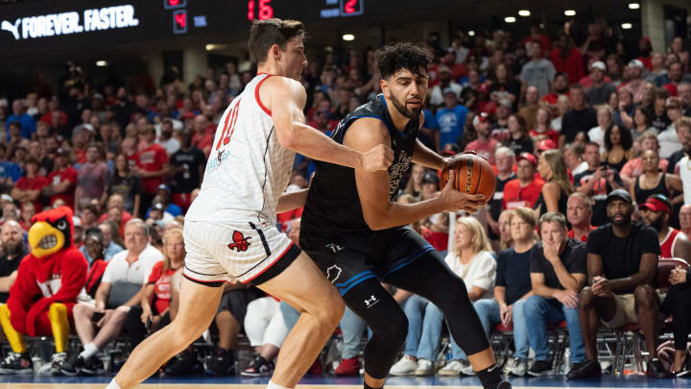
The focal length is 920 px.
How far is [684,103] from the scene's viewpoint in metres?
9.68

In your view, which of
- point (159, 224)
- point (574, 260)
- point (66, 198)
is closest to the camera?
point (574, 260)

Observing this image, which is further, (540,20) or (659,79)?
(540,20)

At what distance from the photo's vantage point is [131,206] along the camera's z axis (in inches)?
472

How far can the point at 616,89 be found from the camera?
10875mm

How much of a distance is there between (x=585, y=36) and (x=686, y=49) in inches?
57.7

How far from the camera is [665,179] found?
8281 mm

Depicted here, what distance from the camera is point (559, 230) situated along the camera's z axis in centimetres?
707

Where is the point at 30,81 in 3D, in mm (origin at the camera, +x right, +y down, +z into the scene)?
(-6303, -2264, 18484)

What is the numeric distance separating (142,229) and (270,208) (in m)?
5.07

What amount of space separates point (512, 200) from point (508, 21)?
726cm

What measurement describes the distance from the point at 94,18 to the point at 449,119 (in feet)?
16.3

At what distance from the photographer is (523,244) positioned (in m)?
7.48

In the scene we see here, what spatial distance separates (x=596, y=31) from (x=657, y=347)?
22.8 feet

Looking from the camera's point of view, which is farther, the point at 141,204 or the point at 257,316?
the point at 141,204

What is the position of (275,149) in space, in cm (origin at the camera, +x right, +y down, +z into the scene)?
(-30, -19, 395)

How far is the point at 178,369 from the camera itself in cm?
792

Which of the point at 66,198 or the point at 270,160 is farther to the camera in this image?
the point at 66,198

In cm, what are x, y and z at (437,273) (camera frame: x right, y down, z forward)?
(42, 36, 426)

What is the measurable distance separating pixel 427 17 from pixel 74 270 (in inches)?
241

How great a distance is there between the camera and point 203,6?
11.8 m

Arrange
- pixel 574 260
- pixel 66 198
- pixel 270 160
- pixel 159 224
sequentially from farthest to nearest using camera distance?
pixel 66 198 > pixel 159 224 > pixel 574 260 > pixel 270 160

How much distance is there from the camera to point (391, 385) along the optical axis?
658cm
